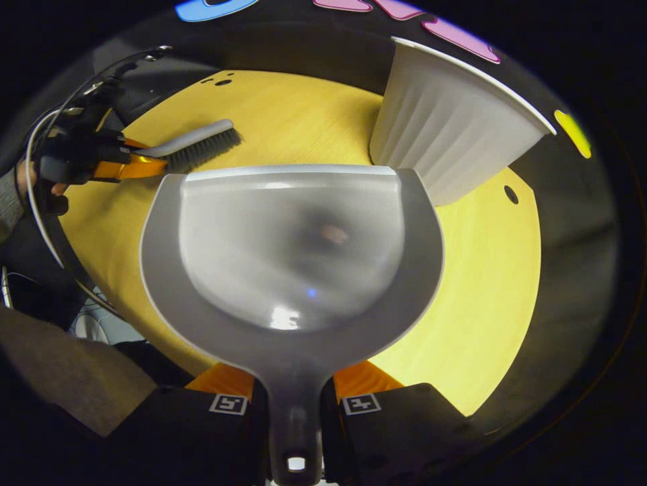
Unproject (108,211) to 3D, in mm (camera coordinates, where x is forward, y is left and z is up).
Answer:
(249, 400, 74)

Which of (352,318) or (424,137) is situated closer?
(352,318)

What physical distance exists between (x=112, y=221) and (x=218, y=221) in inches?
11.83

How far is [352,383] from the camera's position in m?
0.08

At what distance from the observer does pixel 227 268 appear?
0.15 m

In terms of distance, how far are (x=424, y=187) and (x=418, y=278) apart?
0.277 ft

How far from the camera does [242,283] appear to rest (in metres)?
0.15

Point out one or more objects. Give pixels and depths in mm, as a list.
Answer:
- garbage bin (451, 128): 163 mm
- dustpan (290, 256): 162 mm

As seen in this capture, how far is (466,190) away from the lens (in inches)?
9.56

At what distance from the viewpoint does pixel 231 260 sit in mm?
155

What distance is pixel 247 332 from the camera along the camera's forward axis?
0.13 metres

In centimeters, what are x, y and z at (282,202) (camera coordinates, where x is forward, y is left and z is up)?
(17.1, 3.3, 3.8)

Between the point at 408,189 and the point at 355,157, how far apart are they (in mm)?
191

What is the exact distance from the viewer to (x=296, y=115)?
36.4cm

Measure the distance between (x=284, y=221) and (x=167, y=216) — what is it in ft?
0.32

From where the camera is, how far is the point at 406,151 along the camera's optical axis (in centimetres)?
24.1

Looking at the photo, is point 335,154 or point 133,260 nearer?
point 133,260

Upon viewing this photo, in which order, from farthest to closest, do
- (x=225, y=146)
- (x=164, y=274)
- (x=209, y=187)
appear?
(x=225, y=146), (x=209, y=187), (x=164, y=274)
